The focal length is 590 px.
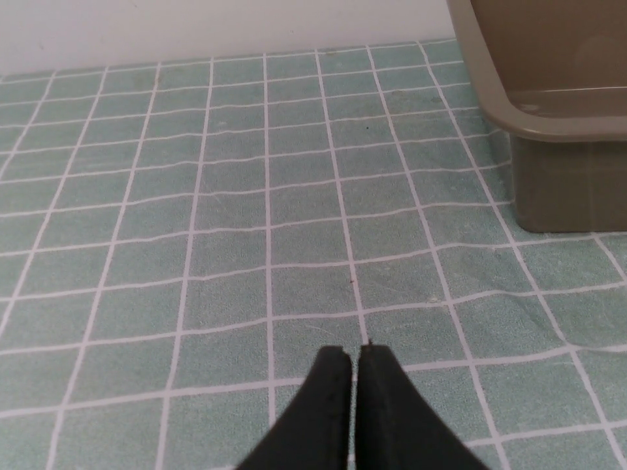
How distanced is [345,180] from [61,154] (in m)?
0.214

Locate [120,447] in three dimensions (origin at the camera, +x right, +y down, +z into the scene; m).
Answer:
(-0.083, 0.092, 0.258)

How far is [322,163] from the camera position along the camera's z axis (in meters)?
0.414

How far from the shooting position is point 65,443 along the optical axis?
0.859 ft

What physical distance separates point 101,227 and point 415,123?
0.236 metres

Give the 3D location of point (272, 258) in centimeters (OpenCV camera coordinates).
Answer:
(-2.4, 1.4, 34.3)

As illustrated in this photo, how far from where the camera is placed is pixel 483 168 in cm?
39.6

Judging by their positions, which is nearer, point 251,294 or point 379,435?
point 379,435

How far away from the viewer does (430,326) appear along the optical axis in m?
0.295

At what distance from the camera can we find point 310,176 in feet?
1.326

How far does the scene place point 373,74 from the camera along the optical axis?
51.5 centimetres

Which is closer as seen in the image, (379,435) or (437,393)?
(379,435)

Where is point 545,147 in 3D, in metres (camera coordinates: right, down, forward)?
(0.113, -0.043, 0.285)

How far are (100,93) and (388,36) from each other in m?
0.267

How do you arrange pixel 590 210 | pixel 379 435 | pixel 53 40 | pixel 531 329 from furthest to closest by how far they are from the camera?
pixel 53 40, pixel 590 210, pixel 531 329, pixel 379 435

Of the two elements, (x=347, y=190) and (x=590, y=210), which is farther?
(x=347, y=190)

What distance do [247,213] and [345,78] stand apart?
194 millimetres

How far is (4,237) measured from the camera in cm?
37.6

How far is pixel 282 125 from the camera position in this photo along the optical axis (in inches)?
18.12

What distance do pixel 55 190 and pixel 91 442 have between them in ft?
0.684

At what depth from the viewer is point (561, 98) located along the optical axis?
0.455 metres

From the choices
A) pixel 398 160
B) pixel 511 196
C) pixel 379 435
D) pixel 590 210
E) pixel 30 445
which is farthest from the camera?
pixel 398 160

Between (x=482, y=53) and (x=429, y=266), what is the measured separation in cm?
12.2
